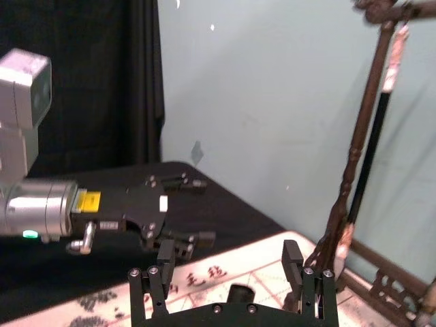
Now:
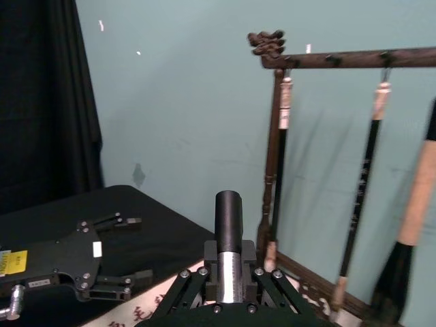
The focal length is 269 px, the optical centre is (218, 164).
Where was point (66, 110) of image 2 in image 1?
[136, 84]
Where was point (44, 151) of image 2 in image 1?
[112, 122]
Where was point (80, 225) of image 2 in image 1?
[148, 180]
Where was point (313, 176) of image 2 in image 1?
[402, 161]
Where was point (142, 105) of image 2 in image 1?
[209, 82]
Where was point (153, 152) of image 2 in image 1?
[215, 129]
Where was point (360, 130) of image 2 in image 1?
out of view
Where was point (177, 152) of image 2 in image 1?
[241, 131]
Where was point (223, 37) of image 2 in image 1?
out of view
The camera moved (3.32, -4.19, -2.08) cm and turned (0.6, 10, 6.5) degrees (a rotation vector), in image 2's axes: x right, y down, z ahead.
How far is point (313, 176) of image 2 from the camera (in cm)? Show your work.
Same point in image 1: (402, 161)
Lens distortion: small
Without the rotation = (402, 161) rotated by (-0.6, -10, -6.5) degrees = (339, 148)
Shift in y = 148 − 176 = -28 px
Pixels from centre = 148 − 164 = -16 px
Depth = (focal length × move down − pixels from centre × move ahead) ÷ shift = (269 × (-4.19) − (-16) × (-2.08)) ÷ (-28) = (-1127.11 − 33.28) ÷ (-28) = -1160.39 ÷ (-28) = 41.4 cm
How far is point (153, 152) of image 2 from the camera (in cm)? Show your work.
Same point in image 1: (215, 129)
Lens distortion: small
Without the rotation = (215, 129) rotated by (-0.6, -10, -6.5) degrees = (164, 135)
Shift in y = 135 − 152 = -17 px
Pixels from centre = 135 − 164 = -29 px
Depth = (focal length × move down − pixels from centre × move ahead) ÷ shift = (269 × (-4.19) − (-29) × (-2.08)) ÷ (-17) = (-1127.11 − 60.32) ÷ (-17) = -1187.43 ÷ (-17) = 69.8 cm
